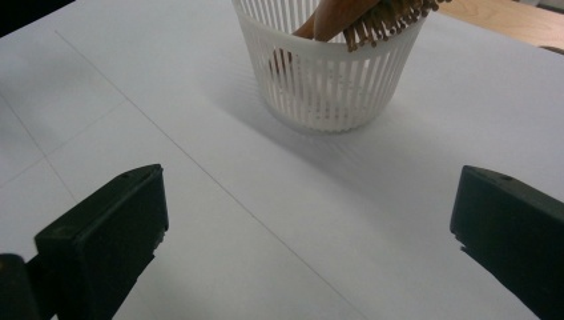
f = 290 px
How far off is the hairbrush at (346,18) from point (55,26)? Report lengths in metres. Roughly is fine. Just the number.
0.43
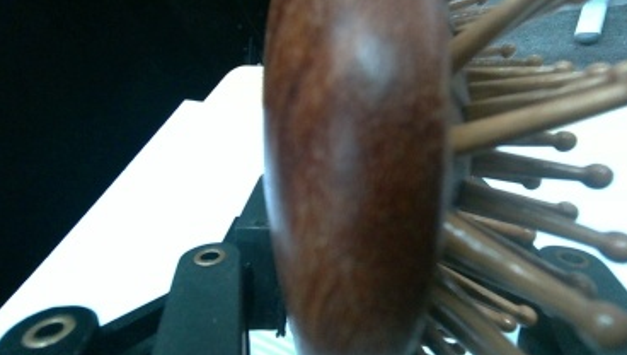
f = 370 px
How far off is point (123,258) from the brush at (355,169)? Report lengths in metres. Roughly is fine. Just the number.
0.38
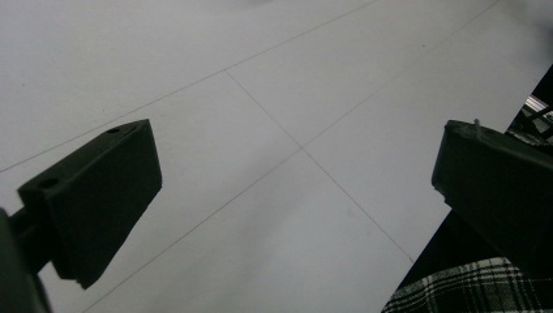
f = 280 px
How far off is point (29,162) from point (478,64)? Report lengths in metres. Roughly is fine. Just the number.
0.42
